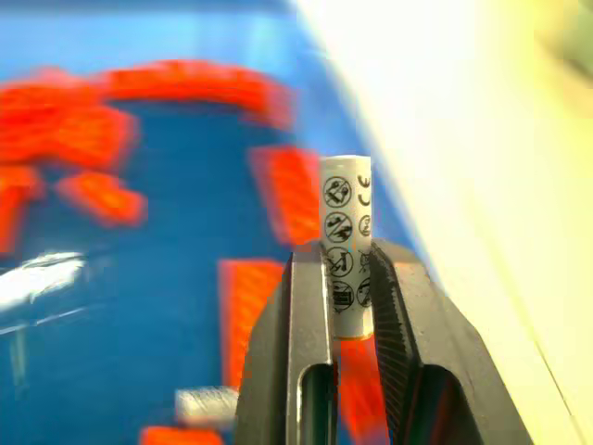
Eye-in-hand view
Query: Do you think the battery at <346, 233> or the surface at <285, 311> is closer to the camera? Tell me briefly.
Result: The surface at <285, 311>, it seems.
Query: Distance from the surface at <292, 320> to the battery at <346, 233>, in centimeters? Tell me briefly.
Result: Approximately 3.4cm.
Query: What's farther from the viewpoint: the surface at <220, 325> or the surface at <39, 98>? Answer in a sentence.
Result: That would be the surface at <39, 98>.
